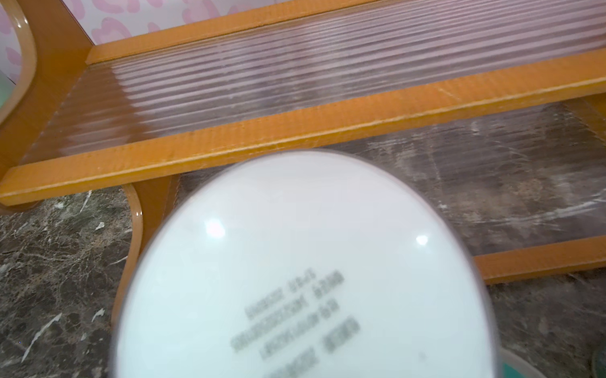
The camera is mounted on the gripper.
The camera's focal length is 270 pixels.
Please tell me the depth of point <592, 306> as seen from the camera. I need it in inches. Looks like 8.4 in.
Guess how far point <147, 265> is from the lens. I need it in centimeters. Point <147, 265> sits about 6.6 cm away.
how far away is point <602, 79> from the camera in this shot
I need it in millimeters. Approximately 123 mm.
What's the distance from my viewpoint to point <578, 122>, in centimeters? Looks like 29.2 cm.
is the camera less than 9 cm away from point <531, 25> No
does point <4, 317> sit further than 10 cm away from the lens Yes
